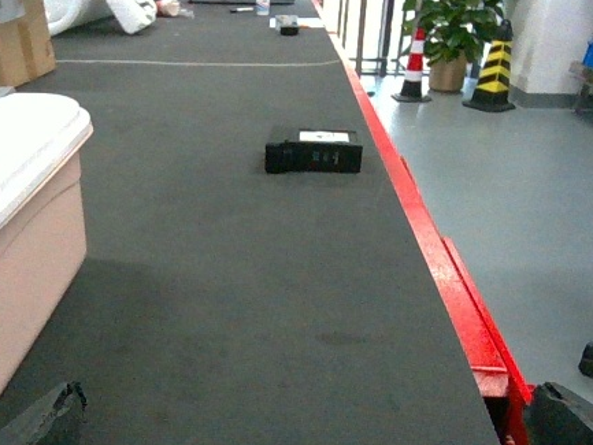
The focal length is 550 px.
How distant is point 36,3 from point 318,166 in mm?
913

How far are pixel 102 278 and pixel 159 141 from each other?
0.430 metres

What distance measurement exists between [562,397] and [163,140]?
2.886 feet

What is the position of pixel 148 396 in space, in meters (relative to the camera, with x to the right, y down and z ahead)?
(-0.107, 0.126, 0.380)

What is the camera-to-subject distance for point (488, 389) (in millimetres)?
416

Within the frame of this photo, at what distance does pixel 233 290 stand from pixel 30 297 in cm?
18.3

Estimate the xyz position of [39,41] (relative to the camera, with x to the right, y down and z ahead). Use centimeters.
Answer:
(-61.8, -43.4, 130.8)

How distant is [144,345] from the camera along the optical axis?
431mm

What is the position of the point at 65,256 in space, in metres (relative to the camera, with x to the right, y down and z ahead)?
(-0.203, 0.030, 0.466)

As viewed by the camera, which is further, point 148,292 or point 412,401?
point 148,292

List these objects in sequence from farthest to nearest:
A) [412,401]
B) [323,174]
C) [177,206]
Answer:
[323,174], [177,206], [412,401]

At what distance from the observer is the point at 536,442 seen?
0.098 m

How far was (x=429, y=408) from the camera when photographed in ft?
1.265

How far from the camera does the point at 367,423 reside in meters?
0.370

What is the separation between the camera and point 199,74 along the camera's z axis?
1.377 metres

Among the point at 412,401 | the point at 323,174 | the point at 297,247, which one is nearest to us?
the point at 412,401

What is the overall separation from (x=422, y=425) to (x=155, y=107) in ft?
2.930

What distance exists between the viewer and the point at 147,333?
0.444 meters

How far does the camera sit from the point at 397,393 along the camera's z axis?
0.398 m

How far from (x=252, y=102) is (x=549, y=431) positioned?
1099mm

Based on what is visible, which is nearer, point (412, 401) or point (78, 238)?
point (412, 401)

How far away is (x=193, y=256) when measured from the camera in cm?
56.6
